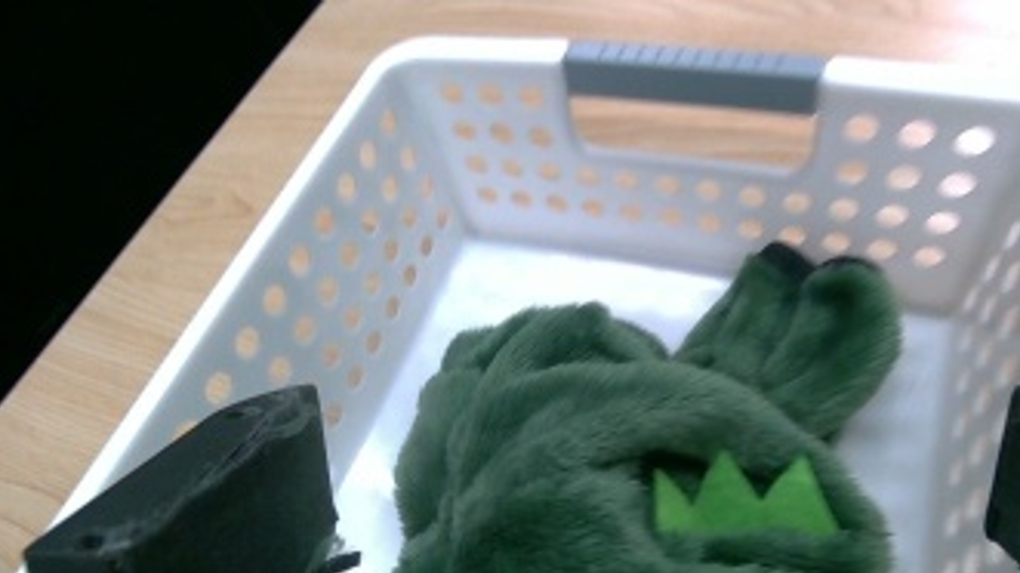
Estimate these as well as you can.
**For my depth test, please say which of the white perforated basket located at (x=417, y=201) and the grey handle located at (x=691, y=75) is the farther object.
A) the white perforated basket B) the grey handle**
A

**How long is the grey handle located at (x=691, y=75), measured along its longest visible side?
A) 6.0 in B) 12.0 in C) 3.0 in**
C

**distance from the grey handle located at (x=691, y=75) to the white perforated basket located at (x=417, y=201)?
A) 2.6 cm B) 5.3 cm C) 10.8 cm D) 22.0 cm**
C

